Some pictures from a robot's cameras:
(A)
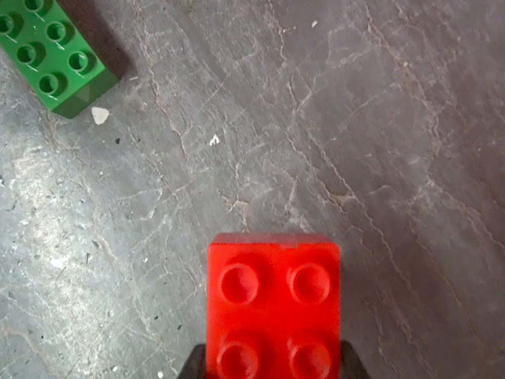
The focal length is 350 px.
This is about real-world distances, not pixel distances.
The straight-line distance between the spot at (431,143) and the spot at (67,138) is 0.192 meters.
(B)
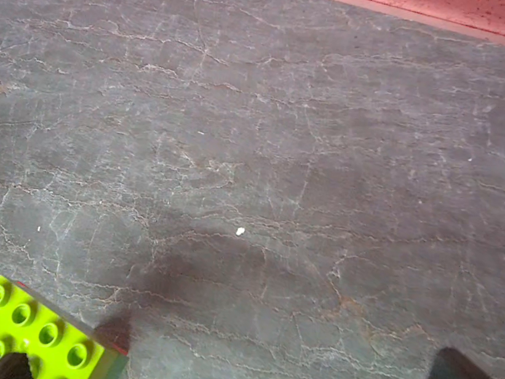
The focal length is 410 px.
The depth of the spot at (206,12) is 0.456 meters.
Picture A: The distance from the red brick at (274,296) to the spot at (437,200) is 0.142 meters.
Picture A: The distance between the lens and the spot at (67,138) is 0.180 meters.
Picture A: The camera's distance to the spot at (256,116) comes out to 0.183 meters.
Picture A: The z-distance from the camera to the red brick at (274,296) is 0.082 meters.
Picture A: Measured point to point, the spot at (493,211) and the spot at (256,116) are 0.138 meters apart.
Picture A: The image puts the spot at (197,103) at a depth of 0.182 meters.
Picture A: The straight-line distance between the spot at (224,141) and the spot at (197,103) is 0.023 meters.
